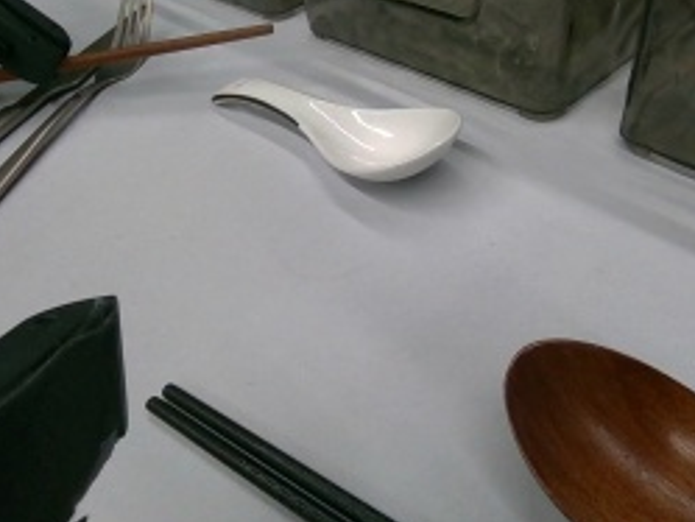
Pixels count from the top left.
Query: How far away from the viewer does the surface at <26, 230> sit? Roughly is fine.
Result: It's 0.24 m away.
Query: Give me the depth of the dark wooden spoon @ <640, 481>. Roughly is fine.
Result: Roughly 0.13 m.
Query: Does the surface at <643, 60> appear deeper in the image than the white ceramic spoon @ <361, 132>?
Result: No
